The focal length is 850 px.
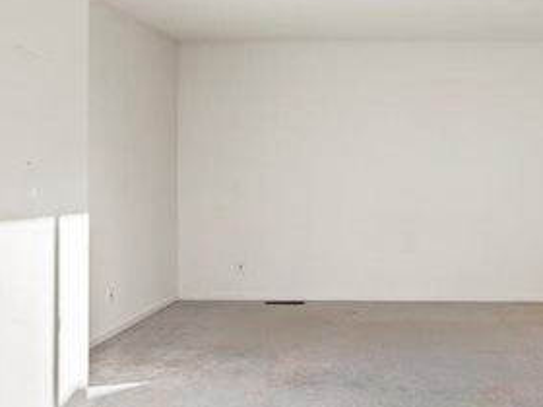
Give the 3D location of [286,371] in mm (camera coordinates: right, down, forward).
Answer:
(91, 1049, 5274)

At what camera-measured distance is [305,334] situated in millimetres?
6567

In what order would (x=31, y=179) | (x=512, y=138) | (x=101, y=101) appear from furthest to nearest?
(x=512, y=138) → (x=101, y=101) → (x=31, y=179)

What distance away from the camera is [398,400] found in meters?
4.47

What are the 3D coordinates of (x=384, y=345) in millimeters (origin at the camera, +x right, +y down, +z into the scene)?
(813, 1026, 6006)

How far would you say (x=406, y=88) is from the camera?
836 cm

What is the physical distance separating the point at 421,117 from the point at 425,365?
3.61 meters

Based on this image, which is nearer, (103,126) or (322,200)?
(103,126)

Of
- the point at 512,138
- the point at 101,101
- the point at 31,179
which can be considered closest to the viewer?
the point at 31,179

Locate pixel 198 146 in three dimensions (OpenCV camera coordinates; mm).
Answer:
(-696, -554, 8648)

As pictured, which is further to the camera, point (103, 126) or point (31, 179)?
point (103, 126)

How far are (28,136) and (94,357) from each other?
2.44m

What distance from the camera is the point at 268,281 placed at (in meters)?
8.55

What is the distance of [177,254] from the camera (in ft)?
28.4

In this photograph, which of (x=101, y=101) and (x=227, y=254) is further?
(x=227, y=254)

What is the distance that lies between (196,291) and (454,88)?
3.27 metres

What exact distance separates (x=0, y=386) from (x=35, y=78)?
1.32m

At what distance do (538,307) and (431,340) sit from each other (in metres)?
2.00

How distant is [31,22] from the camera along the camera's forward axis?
3.87 metres

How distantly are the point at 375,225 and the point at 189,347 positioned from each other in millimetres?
2932

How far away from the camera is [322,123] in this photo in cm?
847

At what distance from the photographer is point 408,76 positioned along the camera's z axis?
8.36m

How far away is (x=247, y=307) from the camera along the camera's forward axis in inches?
317
